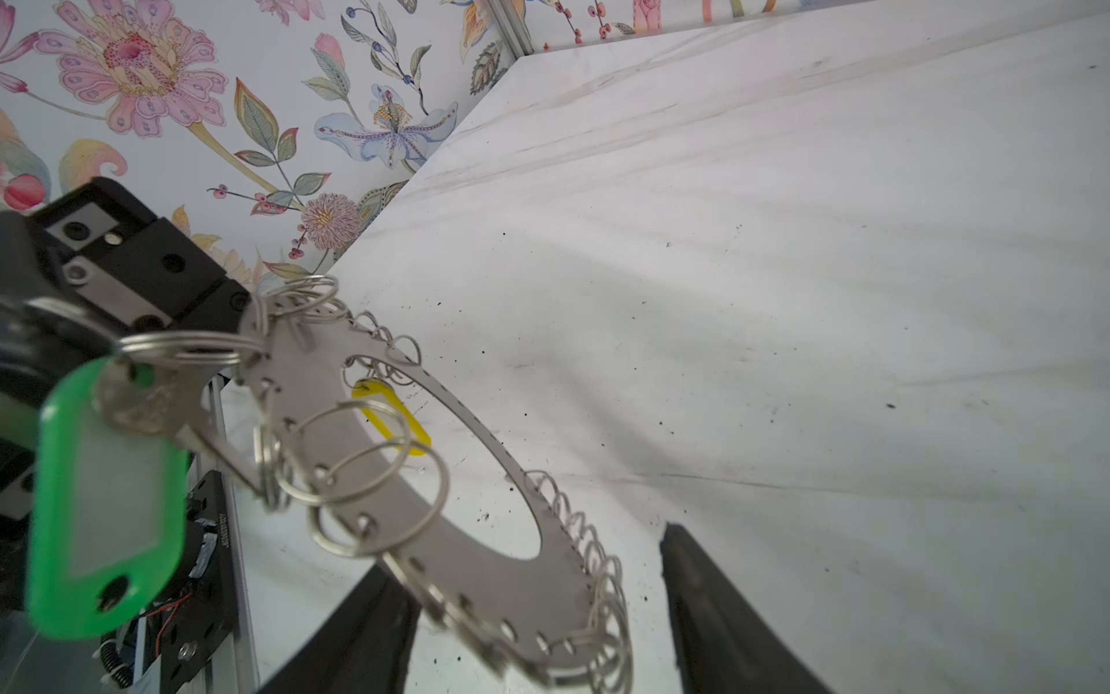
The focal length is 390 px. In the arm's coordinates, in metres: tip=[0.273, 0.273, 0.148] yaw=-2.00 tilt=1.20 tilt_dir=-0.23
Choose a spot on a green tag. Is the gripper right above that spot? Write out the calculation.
Green tag: at (110, 478)
Where the gripper would land: (665, 607)
Offset right in the image: about -0.053 m
Offset up in the image: about 0.004 m
Image right, in the arm's axes = (cos(yaw), sin(yaw)) = (cos(-2.00), sin(-2.00)) = (-0.416, -0.909)
Image up, in the arm's axes = (-sin(yaw), cos(yaw)) = (0.909, -0.416)
Move = offset right * image right + offset up * image up = -0.053 * (-0.416, -0.909) + 0.004 * (0.909, -0.416) = (0.026, 0.047) m
Target = tip + move = (0.273, 0.273) + (0.026, 0.047) = (0.299, 0.320) m
Distance to move = sqrt(0.026^2 + 0.047^2) = 0.054 m
Lined up (within 0.02 m)? 0.054 >= 0.02, so no
